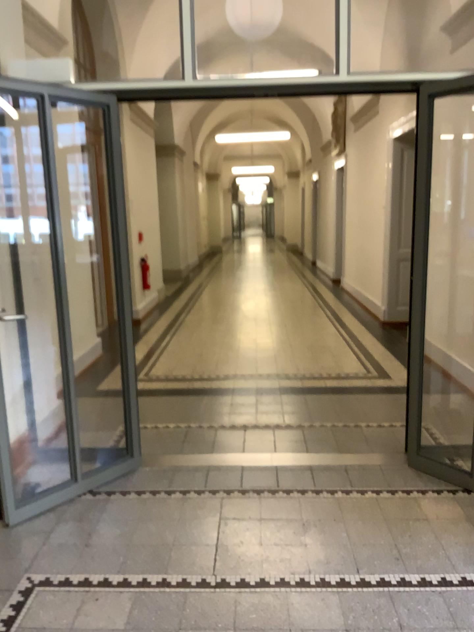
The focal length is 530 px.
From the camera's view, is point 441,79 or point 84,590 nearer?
point 84,590

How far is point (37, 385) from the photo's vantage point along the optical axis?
3.47 metres

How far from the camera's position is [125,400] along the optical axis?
3.06m

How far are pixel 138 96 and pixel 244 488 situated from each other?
2.22 meters

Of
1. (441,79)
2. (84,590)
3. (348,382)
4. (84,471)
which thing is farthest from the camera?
(348,382)

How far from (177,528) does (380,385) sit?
2.54 metres

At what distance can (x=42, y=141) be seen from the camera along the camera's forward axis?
2.77 meters

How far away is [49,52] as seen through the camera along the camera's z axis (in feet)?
14.1

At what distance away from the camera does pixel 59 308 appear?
3084 mm

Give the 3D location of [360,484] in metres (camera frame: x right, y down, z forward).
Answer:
(0.69, 0.97, 2.93)

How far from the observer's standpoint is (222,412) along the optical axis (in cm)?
409

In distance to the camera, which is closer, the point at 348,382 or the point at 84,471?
the point at 84,471

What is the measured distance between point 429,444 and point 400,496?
0.69m

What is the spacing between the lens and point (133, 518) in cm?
266

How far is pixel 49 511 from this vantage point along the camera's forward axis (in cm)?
274

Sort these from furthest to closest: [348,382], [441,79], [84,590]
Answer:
[348,382]
[441,79]
[84,590]

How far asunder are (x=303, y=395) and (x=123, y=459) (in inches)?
69.7

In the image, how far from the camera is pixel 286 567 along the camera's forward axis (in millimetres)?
2256

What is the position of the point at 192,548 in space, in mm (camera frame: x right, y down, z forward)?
(-197, 1082, 2398)

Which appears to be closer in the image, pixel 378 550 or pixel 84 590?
pixel 84 590

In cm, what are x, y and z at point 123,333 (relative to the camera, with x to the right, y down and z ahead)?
(-64, 14, 301)

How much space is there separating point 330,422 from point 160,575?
1.91m

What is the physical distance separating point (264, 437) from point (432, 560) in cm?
150
